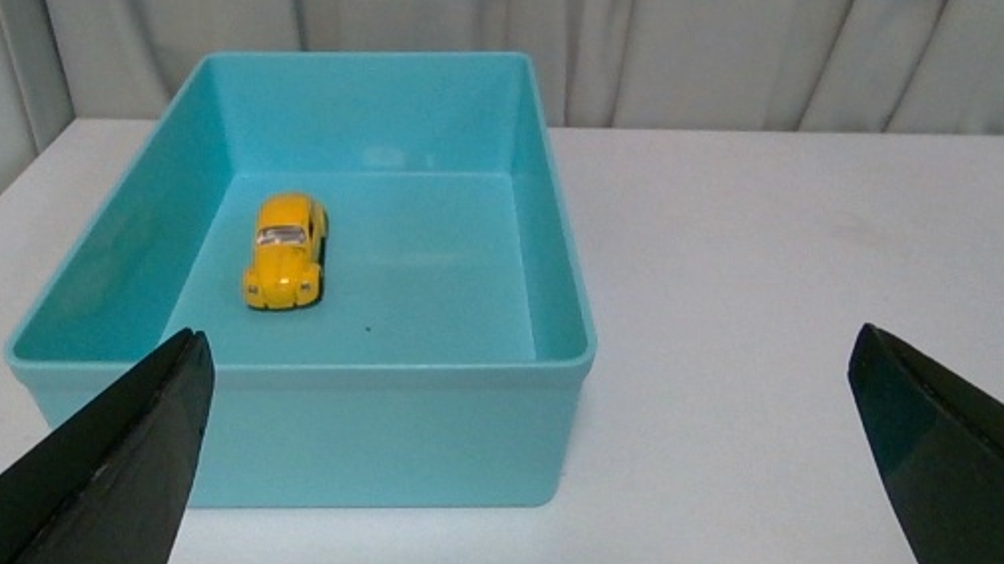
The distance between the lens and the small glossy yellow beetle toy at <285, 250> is 0.475 meters.
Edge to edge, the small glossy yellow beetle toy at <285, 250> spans 0.043 meters.
